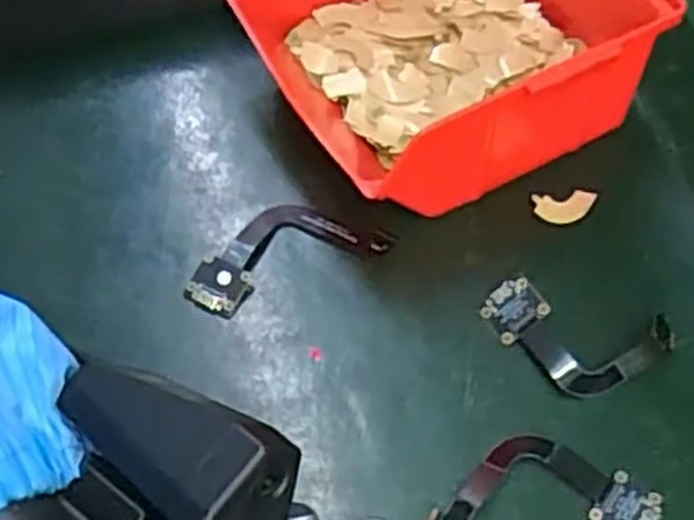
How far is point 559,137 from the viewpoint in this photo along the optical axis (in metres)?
0.35

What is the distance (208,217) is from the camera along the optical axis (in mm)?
356

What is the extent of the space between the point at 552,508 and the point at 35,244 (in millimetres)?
215

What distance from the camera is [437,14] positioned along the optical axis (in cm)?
39.4

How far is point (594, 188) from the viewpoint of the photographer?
358mm

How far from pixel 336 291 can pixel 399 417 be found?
0.06 meters

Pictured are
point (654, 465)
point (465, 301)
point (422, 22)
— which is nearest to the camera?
point (654, 465)

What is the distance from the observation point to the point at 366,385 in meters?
0.32

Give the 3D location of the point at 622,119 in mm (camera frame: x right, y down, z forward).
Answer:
(111, -57, 367)

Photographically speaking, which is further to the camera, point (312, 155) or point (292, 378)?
point (312, 155)

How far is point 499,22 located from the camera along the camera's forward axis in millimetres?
390

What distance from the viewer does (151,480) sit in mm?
232

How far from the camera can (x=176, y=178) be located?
369 mm

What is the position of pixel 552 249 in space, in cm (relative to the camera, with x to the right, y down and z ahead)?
(7.9, -0.4, 34.7)

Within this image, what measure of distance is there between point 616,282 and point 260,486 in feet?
0.55

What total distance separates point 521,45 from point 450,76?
3.4cm

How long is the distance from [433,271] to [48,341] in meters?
0.14

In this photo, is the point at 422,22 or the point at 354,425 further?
the point at 422,22

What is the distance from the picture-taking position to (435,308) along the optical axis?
0.34 meters

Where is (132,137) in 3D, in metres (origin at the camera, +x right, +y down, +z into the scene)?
(-0.089, -0.051, 0.381)

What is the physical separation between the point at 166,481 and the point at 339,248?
0.14 metres

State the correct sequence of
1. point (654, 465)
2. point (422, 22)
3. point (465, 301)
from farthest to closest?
point (422, 22) > point (465, 301) > point (654, 465)

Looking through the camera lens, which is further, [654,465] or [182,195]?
[182,195]
